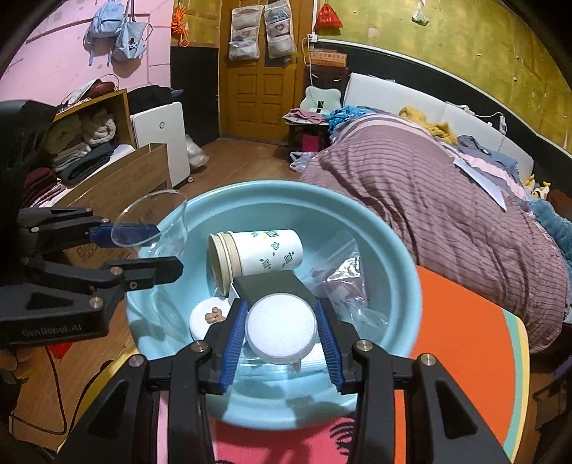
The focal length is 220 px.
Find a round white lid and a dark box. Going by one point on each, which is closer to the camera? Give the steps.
Round white lid: at (281, 328), depth ≈ 10.5 cm
Dark box: at (275, 284), depth ≈ 22.0 cm
Comparison: 10.5 < 22.0
Closer to the camera: round white lid
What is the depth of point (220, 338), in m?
0.083
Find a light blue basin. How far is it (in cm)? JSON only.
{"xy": [400, 257], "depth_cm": 19.3}
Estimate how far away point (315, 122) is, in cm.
145.6
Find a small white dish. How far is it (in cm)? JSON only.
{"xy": [202, 321], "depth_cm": 20.3}
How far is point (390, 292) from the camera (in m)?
0.189
